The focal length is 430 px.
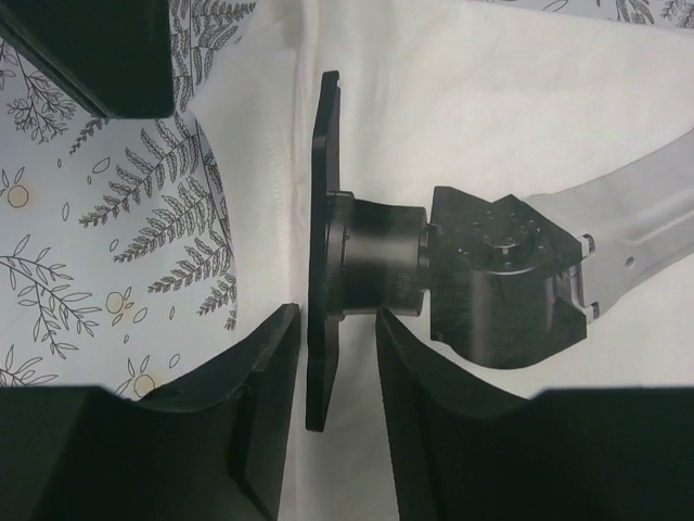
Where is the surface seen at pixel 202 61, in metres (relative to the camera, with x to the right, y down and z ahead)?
(-0.055, -0.083, 0.172)

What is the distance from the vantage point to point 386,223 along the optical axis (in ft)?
0.474

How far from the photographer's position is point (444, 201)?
0.148 meters

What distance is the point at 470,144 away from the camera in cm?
15.2

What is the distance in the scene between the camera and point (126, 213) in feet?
0.542

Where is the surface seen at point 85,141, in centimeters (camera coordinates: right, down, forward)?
(-10.0, -4.8, 16.6)

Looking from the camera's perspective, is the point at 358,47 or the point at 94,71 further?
the point at 358,47

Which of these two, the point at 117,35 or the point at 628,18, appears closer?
the point at 117,35

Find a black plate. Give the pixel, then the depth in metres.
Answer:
(322,218), 0.141 metres

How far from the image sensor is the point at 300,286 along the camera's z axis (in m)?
0.163

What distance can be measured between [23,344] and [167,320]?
0.054 m

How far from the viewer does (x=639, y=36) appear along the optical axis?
167mm

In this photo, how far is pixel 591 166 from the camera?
6.03 inches

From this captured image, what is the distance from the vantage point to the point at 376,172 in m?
0.147

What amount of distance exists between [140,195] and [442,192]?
11.6cm

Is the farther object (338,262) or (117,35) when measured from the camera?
(338,262)

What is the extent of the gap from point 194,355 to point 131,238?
0.170 feet

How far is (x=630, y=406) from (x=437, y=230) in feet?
0.382
